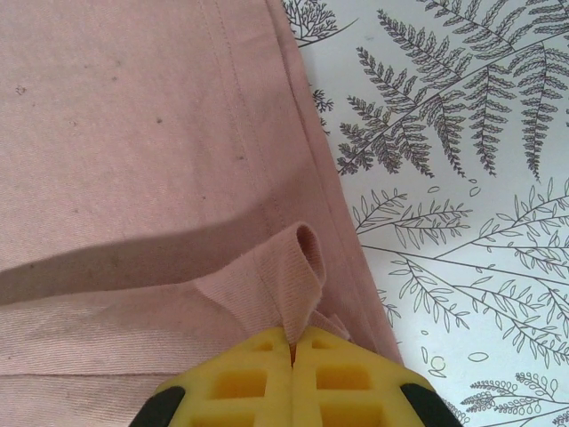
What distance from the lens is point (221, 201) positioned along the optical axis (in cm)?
14.6

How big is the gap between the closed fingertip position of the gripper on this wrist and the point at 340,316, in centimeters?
5.2

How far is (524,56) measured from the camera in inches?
5.60

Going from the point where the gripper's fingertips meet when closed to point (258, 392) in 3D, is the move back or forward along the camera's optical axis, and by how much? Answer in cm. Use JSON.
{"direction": "back", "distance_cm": 2.1}

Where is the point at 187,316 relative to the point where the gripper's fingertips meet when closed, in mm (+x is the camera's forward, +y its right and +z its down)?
(43, -40, 5)

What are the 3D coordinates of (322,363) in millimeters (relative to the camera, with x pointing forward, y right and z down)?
(71, 7, 31)

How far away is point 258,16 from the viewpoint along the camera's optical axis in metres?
0.146

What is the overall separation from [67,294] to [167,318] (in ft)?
0.160

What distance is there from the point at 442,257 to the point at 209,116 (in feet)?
0.373

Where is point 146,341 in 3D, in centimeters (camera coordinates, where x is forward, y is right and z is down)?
(13.5, -5.5, 5.0)

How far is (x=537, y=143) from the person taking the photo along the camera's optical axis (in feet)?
0.465

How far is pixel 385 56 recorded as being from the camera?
0.144m

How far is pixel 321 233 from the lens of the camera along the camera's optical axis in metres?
0.144

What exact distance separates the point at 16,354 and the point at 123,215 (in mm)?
72

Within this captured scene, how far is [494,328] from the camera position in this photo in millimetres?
142

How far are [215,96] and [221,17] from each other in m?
0.034

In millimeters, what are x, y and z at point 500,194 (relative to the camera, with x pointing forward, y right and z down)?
(142, 88, -8)

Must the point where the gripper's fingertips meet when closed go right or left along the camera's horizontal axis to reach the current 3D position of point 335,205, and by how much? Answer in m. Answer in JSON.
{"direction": "right", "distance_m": 0.019}

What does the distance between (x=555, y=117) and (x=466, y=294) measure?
0.267 feet

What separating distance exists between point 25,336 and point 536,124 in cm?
23.0

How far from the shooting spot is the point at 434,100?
143mm

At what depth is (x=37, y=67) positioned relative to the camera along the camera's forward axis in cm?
14.9
